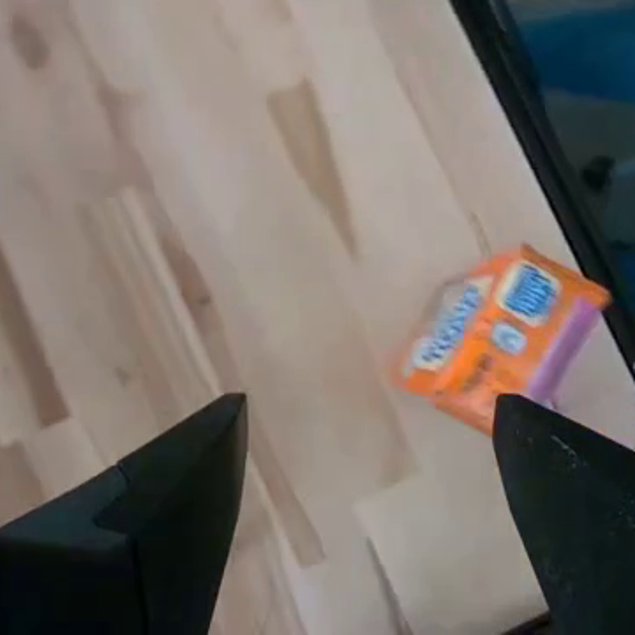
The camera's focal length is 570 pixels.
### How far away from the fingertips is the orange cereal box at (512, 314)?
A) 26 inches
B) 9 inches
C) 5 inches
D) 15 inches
C

